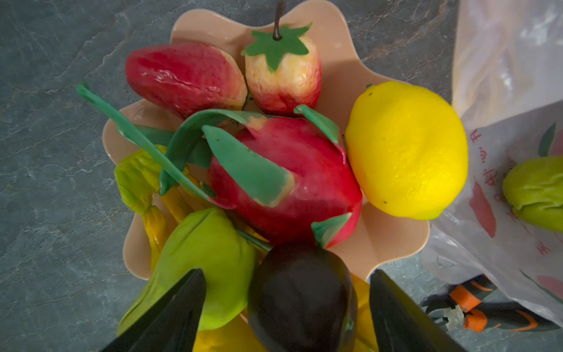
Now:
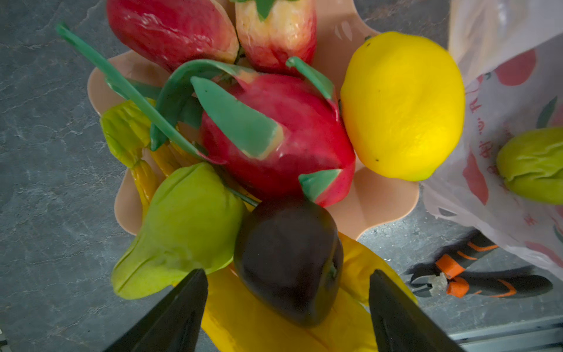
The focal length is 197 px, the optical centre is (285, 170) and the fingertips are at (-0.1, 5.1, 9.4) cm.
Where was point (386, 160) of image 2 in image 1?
[394, 203]
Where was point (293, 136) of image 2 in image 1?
[303, 181]
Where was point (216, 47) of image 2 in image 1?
[226, 95]
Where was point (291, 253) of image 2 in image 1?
[306, 306]
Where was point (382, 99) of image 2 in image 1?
[387, 146]
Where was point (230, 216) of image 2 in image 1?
[244, 264]
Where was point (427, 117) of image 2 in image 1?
[433, 164]
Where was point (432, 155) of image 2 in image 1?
[440, 198]
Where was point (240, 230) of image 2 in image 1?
[253, 277]
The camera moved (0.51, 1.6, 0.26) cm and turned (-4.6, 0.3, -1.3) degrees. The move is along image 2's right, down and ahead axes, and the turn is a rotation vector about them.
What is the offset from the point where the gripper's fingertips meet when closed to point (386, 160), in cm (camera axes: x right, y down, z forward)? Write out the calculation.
Match in image 1: (394, 203)
Lens distortion: small, but non-square pixels can throw off triangulation
Depth ≈ 12.1 cm
Right of the camera = (x - centre x) × depth / focal length = (386 - 285) × 12.1 / 197 = 6.2 cm
Down from the camera = (y - centre y) × depth / focal length = (160 - 170) × 12.1 / 197 = -0.6 cm
From the fingertips = (right, down, depth) - fingertips = (6.2, -0.6, 12.1) - (-0.1, 5.1, 9.4) = (6.3, -5.7, 2.7) cm
If I closed now, would that point be between the fingertips? no
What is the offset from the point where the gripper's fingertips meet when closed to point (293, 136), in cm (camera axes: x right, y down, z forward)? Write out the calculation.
Match in image 1: (303, 181)
Lens distortion: small, but non-square pixels can throw off triangulation
Depth ≈ 11.5 cm
Right of the camera ≈ 0.5 cm
Down from the camera ≈ -1.8 cm
From the fingertips = (right, down, depth) - fingertips = (0.5, -1.8, 11.5) - (-0.1, 5.1, 9.4) = (0.6, -6.9, 2.1) cm
If I closed now, would that point be between the fingertips? no
